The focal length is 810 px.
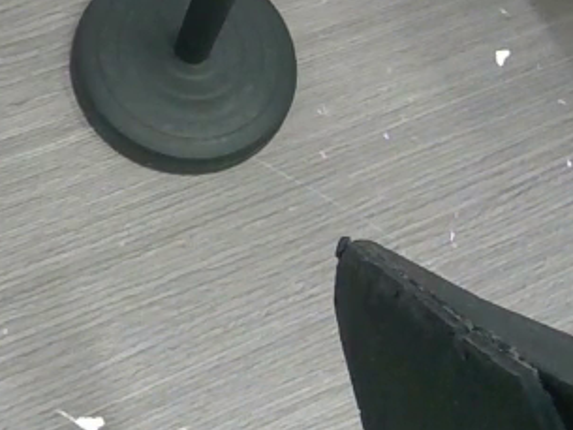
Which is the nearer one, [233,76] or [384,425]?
[384,425]

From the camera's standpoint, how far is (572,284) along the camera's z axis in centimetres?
42.5

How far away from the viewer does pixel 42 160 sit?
36.0 cm

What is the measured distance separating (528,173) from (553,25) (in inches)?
3.48

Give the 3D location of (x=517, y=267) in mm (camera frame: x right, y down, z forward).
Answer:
(106, 24, 418)

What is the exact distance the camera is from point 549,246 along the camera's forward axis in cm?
42.6

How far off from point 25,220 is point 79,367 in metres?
0.069

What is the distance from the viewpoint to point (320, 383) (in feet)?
1.229

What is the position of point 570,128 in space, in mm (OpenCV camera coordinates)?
(140, -45, 449)

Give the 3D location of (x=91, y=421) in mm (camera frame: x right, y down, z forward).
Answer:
(-82, 87, 340)

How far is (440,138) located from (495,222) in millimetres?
48

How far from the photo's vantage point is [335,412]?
37.3 centimetres

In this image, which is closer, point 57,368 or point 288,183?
point 57,368

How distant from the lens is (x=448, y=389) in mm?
109

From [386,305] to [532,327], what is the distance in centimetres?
2.5

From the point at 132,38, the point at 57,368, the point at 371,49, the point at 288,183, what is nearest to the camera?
the point at 57,368

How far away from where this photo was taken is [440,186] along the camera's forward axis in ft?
1.369

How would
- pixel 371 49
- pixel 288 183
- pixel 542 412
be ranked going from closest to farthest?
pixel 542 412 < pixel 288 183 < pixel 371 49

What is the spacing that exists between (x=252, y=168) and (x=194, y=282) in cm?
6.3

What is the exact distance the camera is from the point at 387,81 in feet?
1.393

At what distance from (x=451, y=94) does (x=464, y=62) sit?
21 millimetres

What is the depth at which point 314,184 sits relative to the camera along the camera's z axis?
39.8 cm
